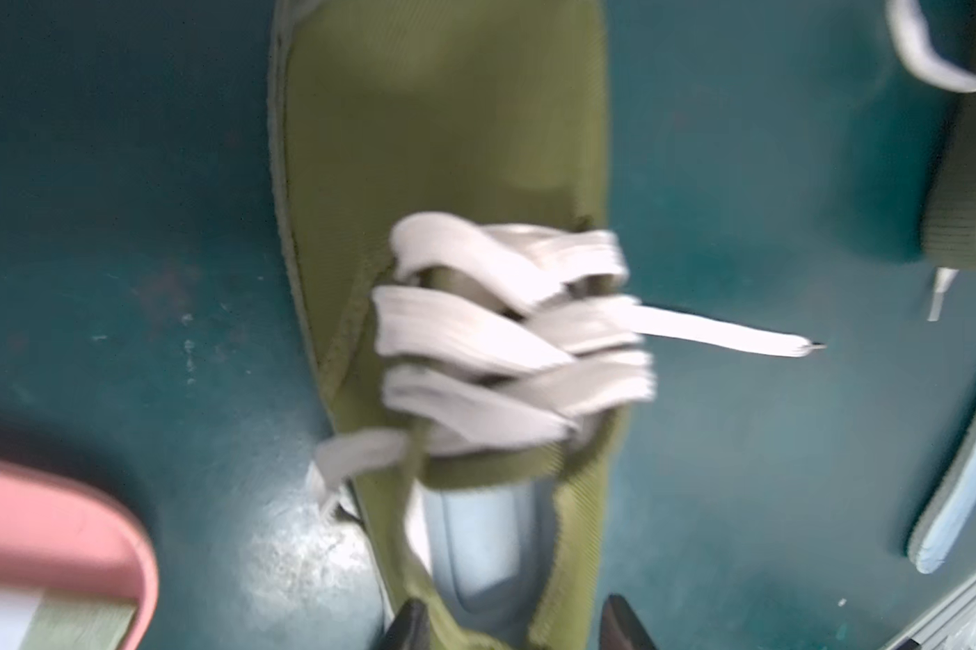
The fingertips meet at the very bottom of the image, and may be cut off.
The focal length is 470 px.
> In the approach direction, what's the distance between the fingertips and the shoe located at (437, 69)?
6.2 centimeters
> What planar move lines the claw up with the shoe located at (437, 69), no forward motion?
1.7 centimeters left; 9.7 centimeters up
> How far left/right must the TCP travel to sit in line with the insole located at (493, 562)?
0.8 centimeters left
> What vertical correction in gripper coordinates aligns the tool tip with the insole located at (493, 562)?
5.8 centimeters down
